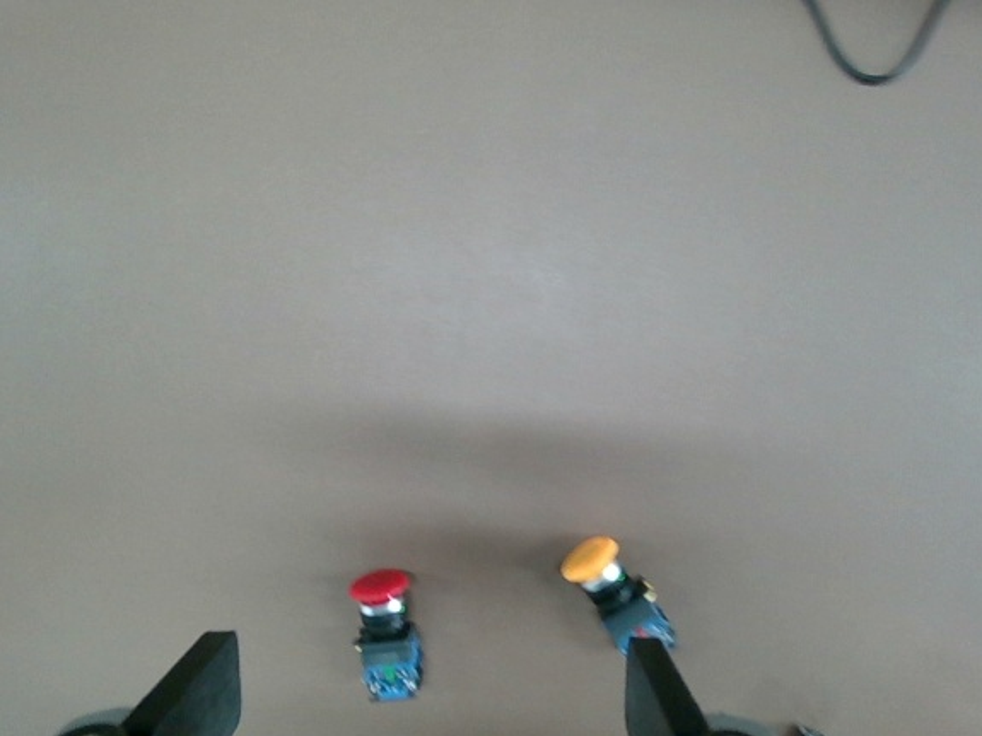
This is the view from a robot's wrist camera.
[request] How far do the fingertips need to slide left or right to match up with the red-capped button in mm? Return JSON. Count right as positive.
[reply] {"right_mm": -49}
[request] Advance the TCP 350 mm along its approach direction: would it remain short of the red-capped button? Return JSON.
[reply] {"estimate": false}
